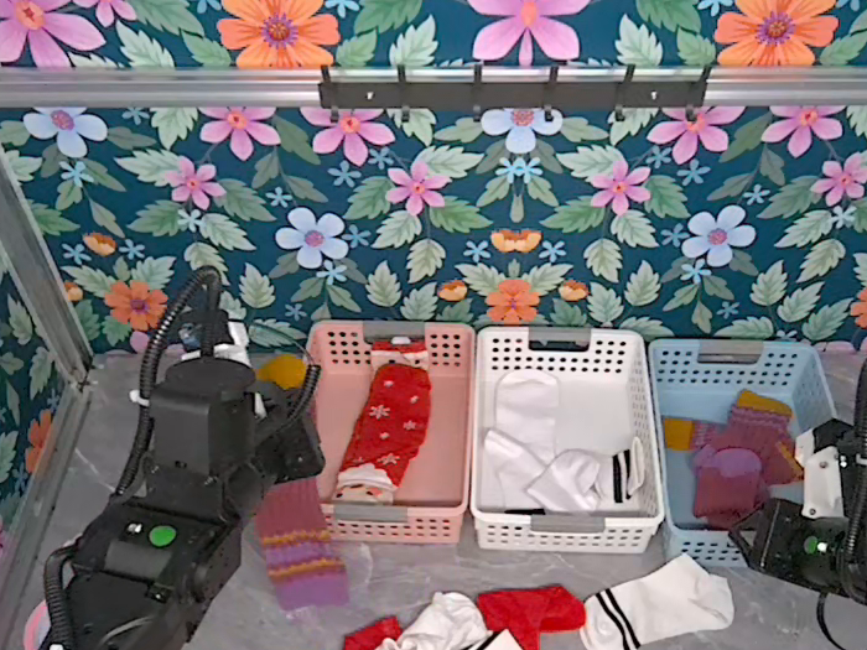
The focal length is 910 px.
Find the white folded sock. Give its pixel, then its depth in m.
(681, 597), 0.991 m
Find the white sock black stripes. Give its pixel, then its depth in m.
(627, 466), 1.077 m
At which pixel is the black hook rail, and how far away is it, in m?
(550, 93), 0.932 m
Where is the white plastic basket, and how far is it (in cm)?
(562, 458), 110.3 cm
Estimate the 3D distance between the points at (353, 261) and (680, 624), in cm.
58.9
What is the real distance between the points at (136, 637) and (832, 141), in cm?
90.5
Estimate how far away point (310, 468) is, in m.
0.70
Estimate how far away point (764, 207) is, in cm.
109.0
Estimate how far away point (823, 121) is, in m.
1.00
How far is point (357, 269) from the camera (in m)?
1.16
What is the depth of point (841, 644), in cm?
72.5
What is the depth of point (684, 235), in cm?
112.1
